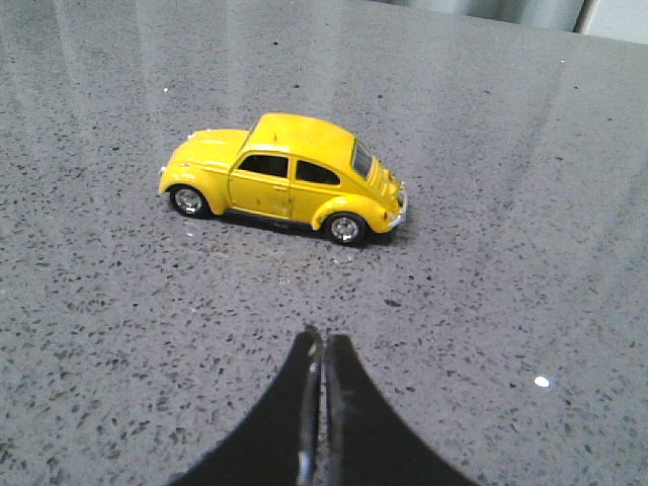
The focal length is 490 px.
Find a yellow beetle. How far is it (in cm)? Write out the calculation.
Pixel: (298, 167)
Edges: (174, 153), (405, 194)
Size in pixels = √((405 − 174)² + (194 − 153)²) = 235 px
True size ≈ 10.4 cm
Depth = focal length × true size ÷ size in pixels = 490 × 10.4 ÷ 235 = 21.7 cm
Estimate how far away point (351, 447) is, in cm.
7.0
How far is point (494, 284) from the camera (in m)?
0.205
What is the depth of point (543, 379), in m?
0.169
